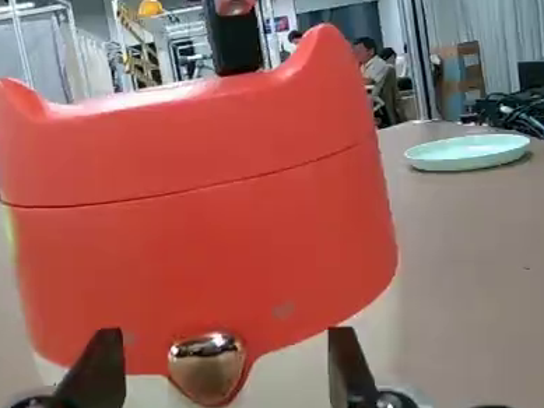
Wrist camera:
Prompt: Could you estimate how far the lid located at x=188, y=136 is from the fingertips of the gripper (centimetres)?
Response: 6.6 cm

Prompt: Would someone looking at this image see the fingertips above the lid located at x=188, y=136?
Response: no

